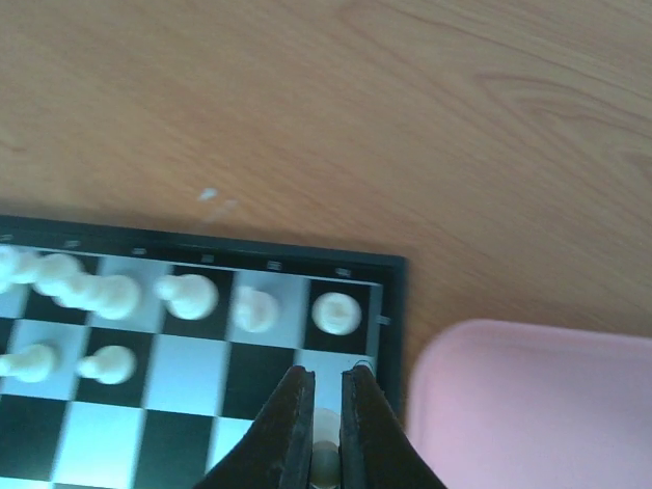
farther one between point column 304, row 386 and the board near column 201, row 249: the board near column 201, row 249
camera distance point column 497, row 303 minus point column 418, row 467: 149 millimeters
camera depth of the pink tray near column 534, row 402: 189 millimeters
